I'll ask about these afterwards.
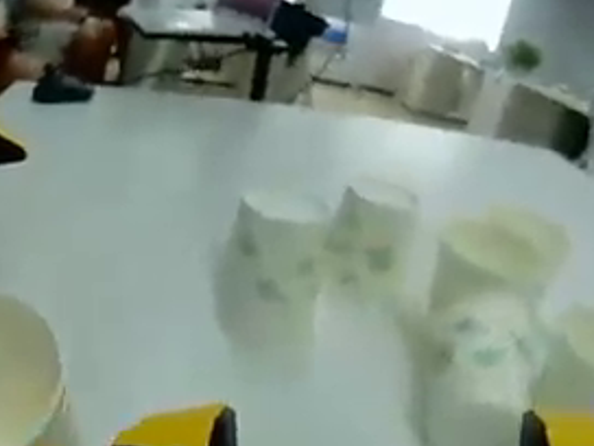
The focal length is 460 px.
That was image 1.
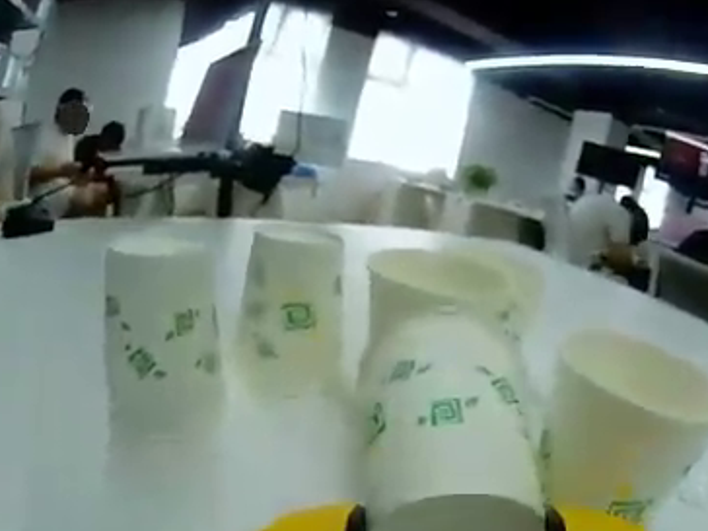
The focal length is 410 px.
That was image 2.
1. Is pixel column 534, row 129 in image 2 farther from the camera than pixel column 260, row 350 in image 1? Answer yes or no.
Yes
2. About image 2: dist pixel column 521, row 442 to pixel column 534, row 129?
6.711 metres
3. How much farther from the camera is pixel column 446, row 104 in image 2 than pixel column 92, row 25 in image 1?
2.789 metres
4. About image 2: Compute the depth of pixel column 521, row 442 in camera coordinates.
0.113 metres
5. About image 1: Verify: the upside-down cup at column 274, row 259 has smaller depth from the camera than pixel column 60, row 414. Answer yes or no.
No
